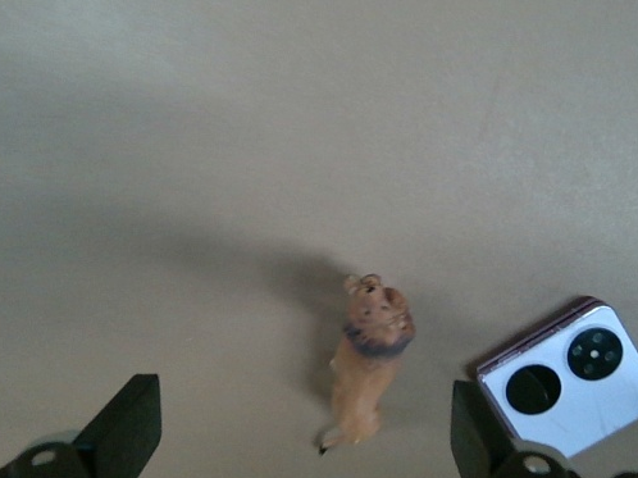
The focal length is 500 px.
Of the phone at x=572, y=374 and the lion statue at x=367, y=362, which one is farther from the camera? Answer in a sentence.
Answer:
When the lion statue at x=367, y=362 and the phone at x=572, y=374 are compared by camera distance, the farther is the phone.
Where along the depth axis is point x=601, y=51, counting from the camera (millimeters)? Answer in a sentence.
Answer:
The z-distance from the camera to point x=601, y=51 is 258 mm.
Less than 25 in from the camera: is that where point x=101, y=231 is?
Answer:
Yep.
